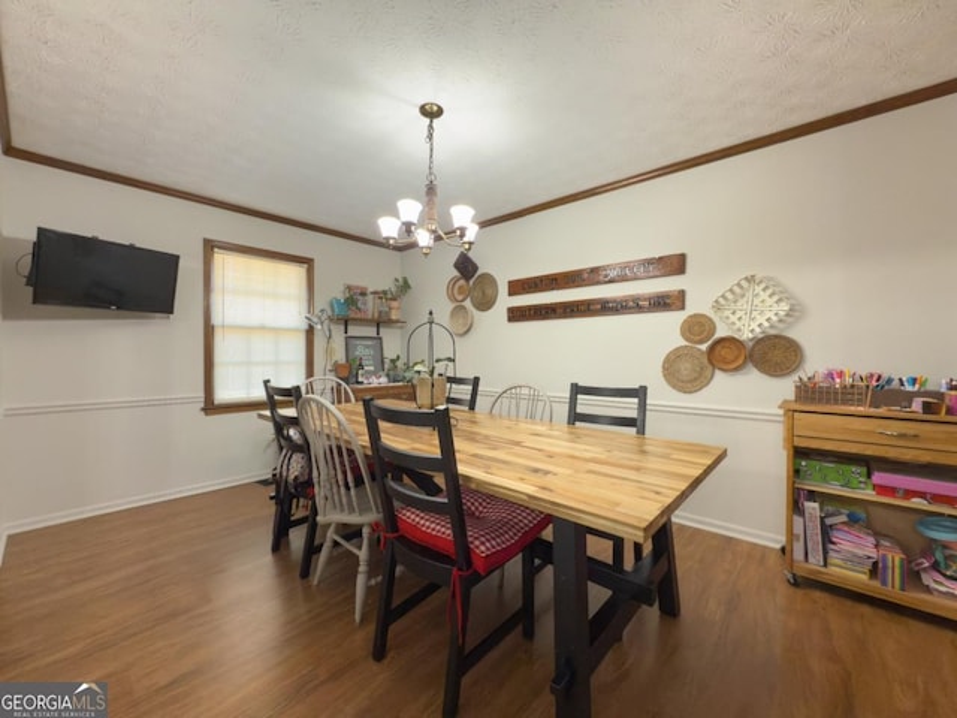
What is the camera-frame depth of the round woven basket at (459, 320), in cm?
408.2
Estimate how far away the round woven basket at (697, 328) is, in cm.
260.2
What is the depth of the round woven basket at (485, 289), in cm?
386.3
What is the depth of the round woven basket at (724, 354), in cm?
249.4
